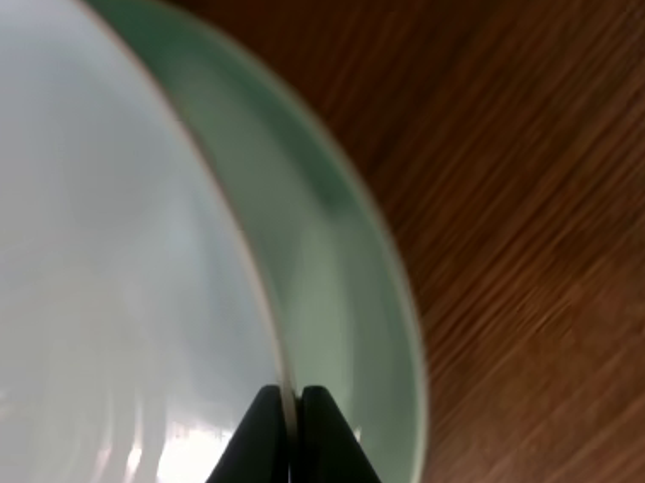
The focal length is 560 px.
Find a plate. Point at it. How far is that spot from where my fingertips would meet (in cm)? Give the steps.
Where the fingertips would meet: at (292, 411), depth ~ 9.5 cm
Plate: at (301, 200), depth ~ 12.7 cm
Ahead = object depth - fingertip depth = 12.7 - 9.5 = 3.2 cm
Right of the fingertips ~ 0.2 cm
Down from the fingertips ~ -3.7 cm
Total distance = sqrt(ahead**2 + right**2 + down**2) = sqrt(3.2**2 + 0.2**2 + (-3.7)**2) = 4.9 cm
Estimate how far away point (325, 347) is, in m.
0.13
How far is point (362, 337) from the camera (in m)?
0.13
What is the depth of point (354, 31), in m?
0.12
